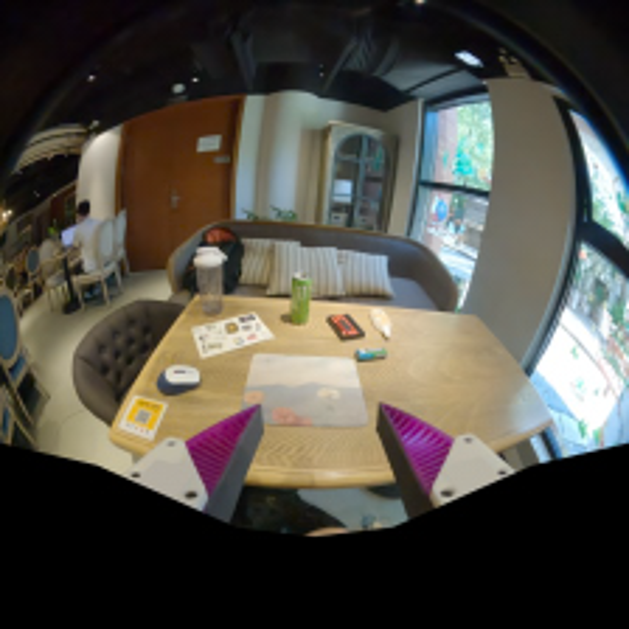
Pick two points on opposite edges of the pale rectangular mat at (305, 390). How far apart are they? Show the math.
True span ≈ 25.8 cm
Edge pixels: (245, 390), (360, 390)
Span in the image = 360 − 245 = 115 px
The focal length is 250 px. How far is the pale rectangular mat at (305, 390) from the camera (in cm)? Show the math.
Depth = focal length × true span ÷ span in the image = 250 × 25.8 ÷ 115 = 56.1 cm
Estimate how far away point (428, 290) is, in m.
1.540
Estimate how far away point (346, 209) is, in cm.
266.7
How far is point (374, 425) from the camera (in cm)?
45.3
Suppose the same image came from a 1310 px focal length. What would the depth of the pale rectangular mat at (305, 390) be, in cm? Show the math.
Depth = focal length × true span ÷ span in the image = 1310 × 25.8 ÷ 115 = 293.9 cm
